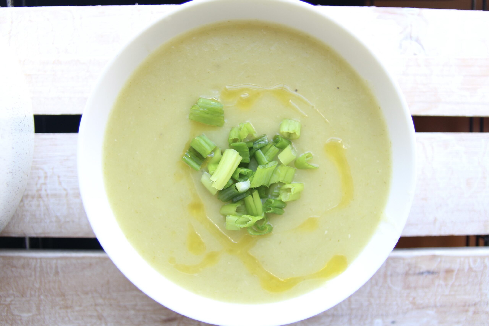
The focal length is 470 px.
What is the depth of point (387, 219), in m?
0.223
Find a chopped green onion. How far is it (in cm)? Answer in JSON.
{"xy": [225, 168], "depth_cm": 21.3}
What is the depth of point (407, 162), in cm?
21.4
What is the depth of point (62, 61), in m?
0.237
